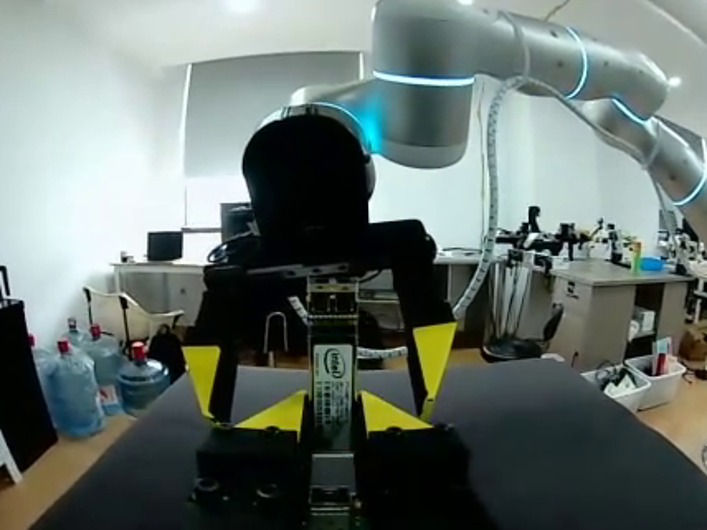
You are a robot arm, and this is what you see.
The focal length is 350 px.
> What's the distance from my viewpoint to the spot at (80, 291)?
5.9 feet
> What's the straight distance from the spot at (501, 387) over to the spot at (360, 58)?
9.8 feet
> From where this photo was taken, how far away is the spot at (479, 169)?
9.3 feet
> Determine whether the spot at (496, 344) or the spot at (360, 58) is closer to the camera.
the spot at (496, 344)
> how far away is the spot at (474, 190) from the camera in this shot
9.4 feet
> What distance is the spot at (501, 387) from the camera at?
1.6 feet
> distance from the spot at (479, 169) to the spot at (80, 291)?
10.8 feet
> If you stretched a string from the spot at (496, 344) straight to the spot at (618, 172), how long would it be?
7.4 feet
